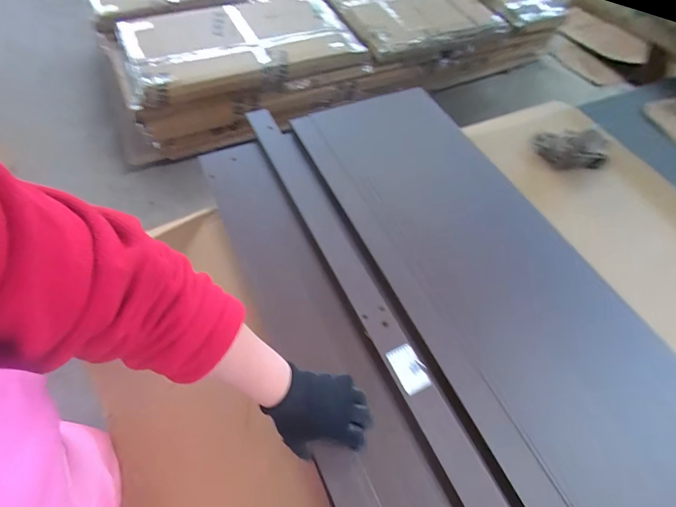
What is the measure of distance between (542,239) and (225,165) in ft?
2.273

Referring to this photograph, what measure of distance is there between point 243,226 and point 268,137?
0.681ft

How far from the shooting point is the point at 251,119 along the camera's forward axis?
732 millimetres

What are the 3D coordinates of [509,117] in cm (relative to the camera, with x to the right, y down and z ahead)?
(46.6, -36.9, 88.4)

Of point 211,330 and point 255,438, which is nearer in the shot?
point 211,330

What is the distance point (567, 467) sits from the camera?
2.167ft

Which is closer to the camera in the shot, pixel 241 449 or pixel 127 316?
pixel 127 316

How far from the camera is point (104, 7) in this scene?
156.6 cm

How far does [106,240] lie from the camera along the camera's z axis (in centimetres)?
24.0

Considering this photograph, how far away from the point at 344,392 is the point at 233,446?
1.041ft

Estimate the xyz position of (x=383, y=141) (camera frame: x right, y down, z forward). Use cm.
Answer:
(12.8, -31.5, 92.2)

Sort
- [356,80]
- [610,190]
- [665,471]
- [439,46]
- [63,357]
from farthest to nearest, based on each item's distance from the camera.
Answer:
[439,46], [356,80], [610,190], [665,471], [63,357]

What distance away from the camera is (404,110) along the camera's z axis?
87.1 centimetres

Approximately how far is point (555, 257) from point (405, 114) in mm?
495

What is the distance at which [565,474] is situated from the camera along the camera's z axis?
0.657 m

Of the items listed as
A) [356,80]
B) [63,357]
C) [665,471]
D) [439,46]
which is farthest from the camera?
[439,46]

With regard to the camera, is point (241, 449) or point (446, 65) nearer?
point (241, 449)

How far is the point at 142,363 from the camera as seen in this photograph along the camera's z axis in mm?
284

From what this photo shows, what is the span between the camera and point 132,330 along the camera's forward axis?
0.260m

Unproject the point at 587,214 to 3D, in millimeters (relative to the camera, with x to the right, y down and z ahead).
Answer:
(638, -100, 834)

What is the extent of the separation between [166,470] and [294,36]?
1.959 metres

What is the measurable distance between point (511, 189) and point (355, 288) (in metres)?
0.377

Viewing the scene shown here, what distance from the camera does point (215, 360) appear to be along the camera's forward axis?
307 mm
